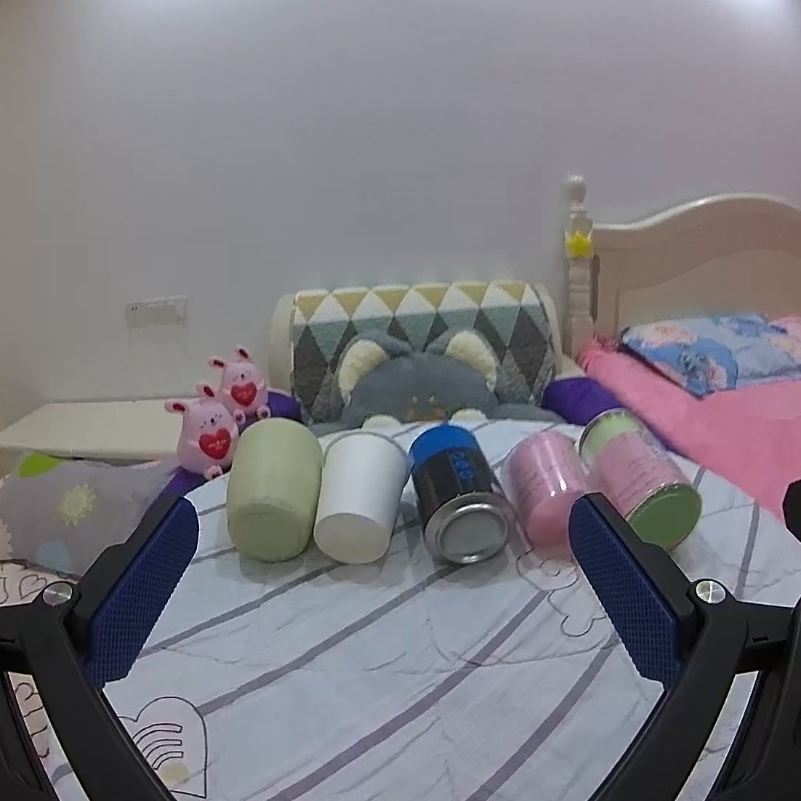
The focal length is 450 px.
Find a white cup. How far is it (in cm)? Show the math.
Location: (360, 497)
Edges: (320, 490), (398, 505)
Size in the image = sqrt((398 - 320)**2 + (505 - 490)**2) = 79 px
Physical size ~ 5.6 cm
Distance = focal length * physical size / size in the image = 450 * 5.6 / 79 = 31.9 cm
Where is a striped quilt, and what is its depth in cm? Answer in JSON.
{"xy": [362, 675], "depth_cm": 20.0}
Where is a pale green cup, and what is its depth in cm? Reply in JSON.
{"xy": [275, 497], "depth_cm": 29.1}
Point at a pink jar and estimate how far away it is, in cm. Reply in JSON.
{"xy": [642, 479], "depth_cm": 26.1}
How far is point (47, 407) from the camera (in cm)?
137.8
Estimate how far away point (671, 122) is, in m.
1.037
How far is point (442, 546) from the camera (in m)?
0.280
